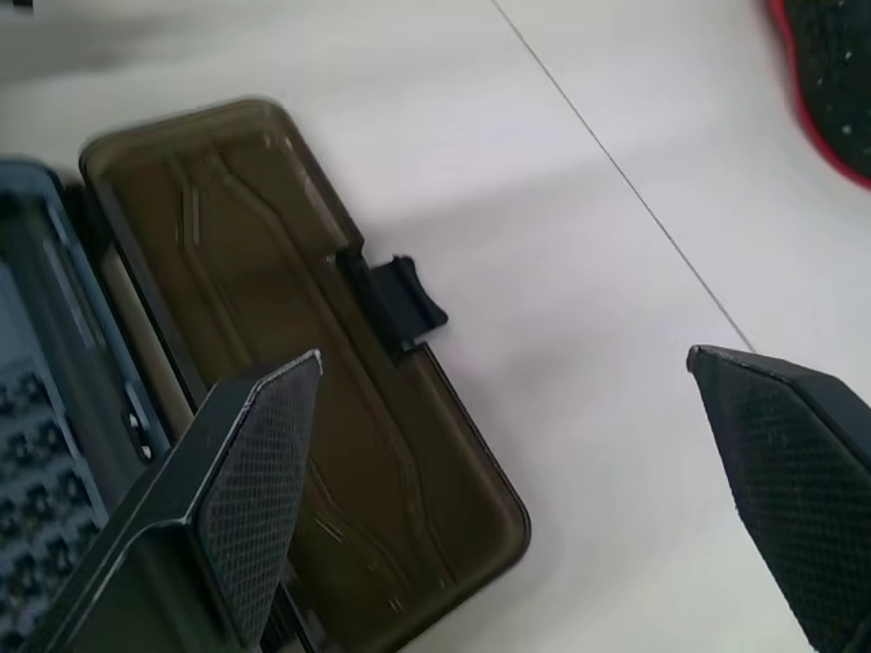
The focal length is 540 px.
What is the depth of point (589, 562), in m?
0.19
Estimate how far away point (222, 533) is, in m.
0.06
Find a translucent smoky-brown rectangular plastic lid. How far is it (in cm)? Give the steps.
Pixel: (227, 221)
Endpoints: (143, 127), (437, 617)
Size in pixels = √((437 - 143)² + (617 - 127)²) = 571 px
Physical size ≈ 21.6 cm
Depth = focal length · physical size / size in pixels = 540 · 21.6 / 571 = 20.4 cm
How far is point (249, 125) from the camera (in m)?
0.23
